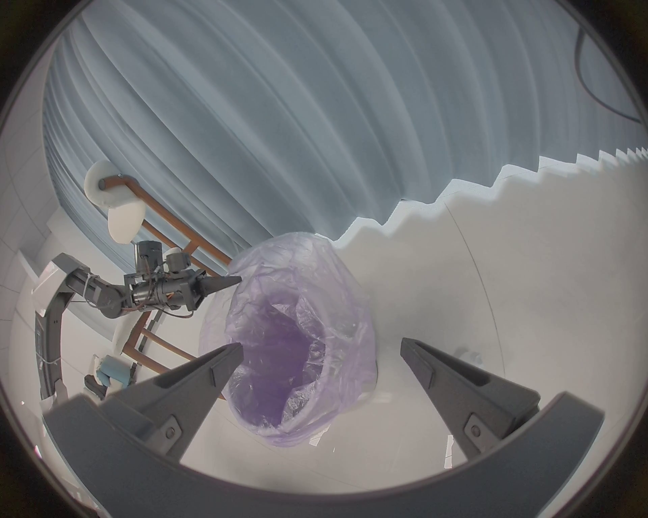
Estimate how far from the lens point (x=279, y=188) is. In cm, please. Round it. Number only.

64

the depth at point (x=176, y=219), in cm? Round it. Number only.

42

Tell me how far into the scene point (x=211, y=240) sits, measured from the camera. In cm, please. Round it. Number only.

85

How much is the distance from point (x=176, y=219) to point (x=211, y=240), in cm? Round it. Number only.

46

distance camera point (x=455, y=266)
In cm, please. Round it. Number only.

37

Judging from the image, how far is point (x=455, y=266) from point (x=279, y=188), in cm? Round it. Number only.

64

